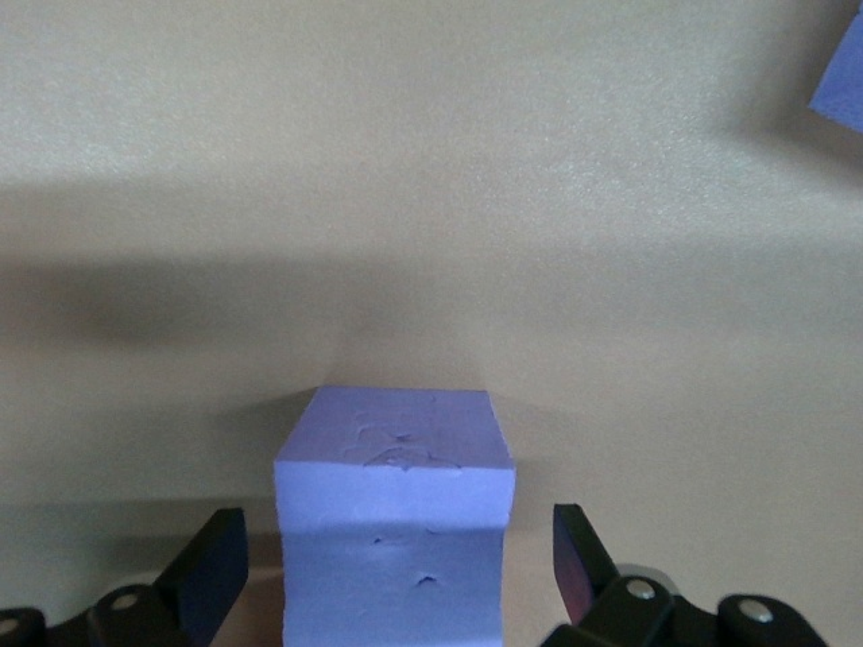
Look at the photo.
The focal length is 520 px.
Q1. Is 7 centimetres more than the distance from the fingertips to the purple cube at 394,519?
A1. Yes.

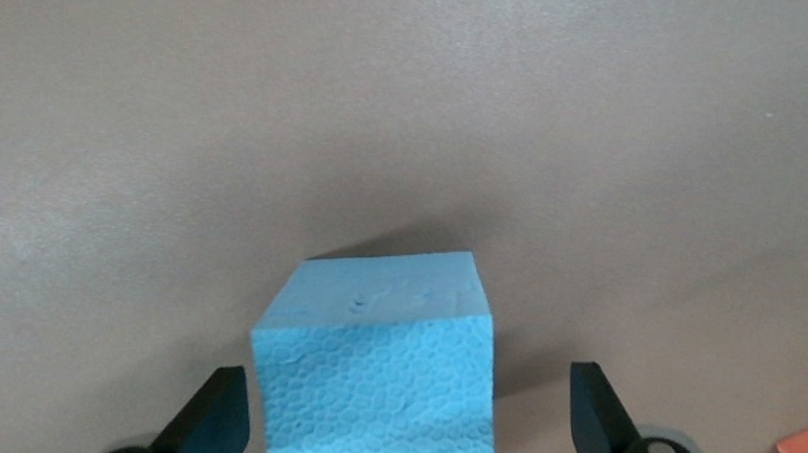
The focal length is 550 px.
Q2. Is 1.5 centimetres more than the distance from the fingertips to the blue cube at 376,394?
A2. No.

